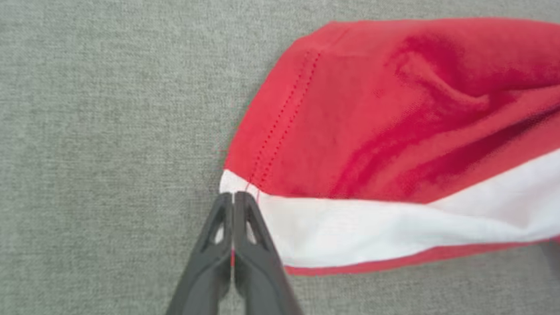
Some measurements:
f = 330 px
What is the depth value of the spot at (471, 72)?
13.1 cm
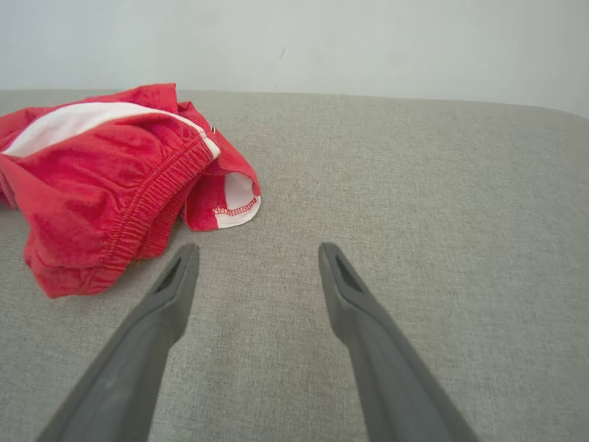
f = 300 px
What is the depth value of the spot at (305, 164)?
26.7 cm
